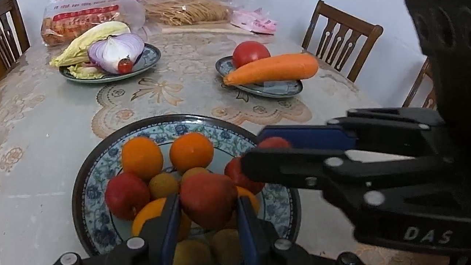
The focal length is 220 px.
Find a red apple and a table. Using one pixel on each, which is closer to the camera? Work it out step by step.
Red apple: pixel (208, 198), depth ≈ 10.6 cm
Table: pixel (32, 128), depth ≈ 21.3 cm
Comparison: 10.6 < 21.3
Closer: red apple
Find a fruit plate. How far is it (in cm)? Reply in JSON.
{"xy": [90, 186], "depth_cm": 15.6}
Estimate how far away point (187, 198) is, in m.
0.109
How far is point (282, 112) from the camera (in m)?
0.296
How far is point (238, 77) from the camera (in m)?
0.282
